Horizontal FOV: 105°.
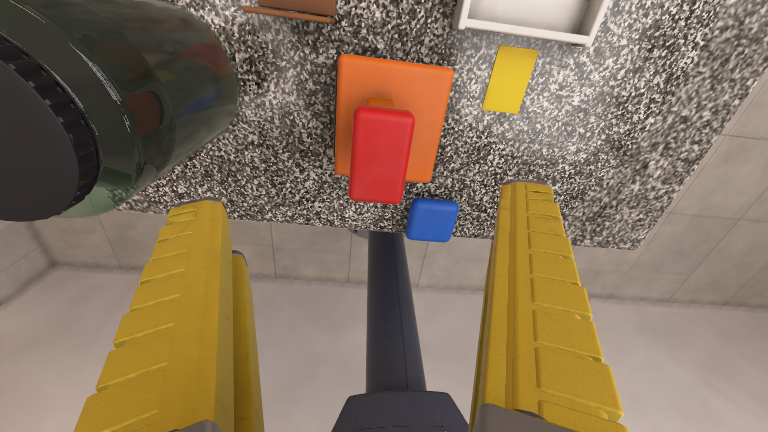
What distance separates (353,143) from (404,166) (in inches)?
2.21

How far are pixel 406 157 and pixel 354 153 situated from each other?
0.171 feet

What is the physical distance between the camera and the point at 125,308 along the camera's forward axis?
1574mm

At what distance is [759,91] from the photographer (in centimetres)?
137.2

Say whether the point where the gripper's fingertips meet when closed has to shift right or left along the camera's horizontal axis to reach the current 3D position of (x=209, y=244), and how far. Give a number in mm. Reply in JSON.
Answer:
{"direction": "left", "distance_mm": 52}

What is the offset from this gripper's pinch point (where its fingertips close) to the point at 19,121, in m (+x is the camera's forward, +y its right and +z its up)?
(0.057, -0.239, 0.069)

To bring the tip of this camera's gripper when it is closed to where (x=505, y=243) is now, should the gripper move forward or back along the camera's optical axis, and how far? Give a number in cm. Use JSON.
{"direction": "back", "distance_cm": 5.0}

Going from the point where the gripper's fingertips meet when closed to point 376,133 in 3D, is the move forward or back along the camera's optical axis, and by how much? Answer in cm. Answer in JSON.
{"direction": "forward", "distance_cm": 14.0}

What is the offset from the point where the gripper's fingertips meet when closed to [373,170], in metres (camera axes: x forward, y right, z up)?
(0.160, -0.002, 0.052)

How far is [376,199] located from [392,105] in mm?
121

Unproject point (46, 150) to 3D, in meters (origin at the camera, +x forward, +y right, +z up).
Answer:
(0.215, -0.241, 0.047)

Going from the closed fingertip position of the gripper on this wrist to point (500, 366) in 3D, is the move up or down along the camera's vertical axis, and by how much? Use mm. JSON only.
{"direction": "down", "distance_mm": 26}

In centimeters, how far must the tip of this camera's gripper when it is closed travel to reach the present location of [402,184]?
17.9

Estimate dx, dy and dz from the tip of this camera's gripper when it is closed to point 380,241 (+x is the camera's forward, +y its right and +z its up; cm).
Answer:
(98.6, -0.4, -9.1)

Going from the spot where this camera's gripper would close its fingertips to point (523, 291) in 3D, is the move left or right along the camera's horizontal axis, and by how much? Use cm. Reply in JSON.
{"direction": "right", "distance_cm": 4.5}

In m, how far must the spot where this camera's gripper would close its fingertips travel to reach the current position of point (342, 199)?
0.41

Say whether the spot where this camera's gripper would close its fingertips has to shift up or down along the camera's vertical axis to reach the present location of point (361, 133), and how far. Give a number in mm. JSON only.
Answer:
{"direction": "up", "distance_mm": 84}

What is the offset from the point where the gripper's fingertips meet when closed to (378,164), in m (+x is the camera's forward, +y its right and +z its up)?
(0.157, 0.003, 0.057)

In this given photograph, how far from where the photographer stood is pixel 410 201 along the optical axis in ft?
1.83

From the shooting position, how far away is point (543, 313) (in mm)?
71
